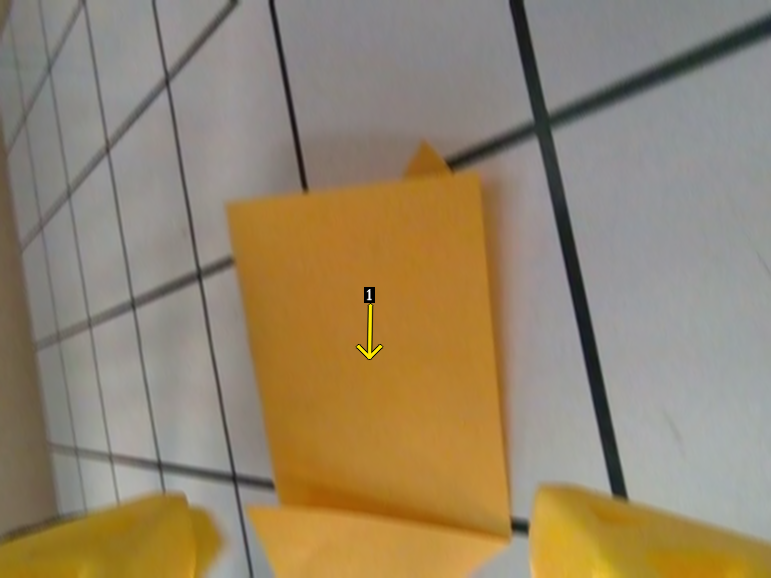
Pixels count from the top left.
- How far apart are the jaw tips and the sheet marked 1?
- 0.103 m
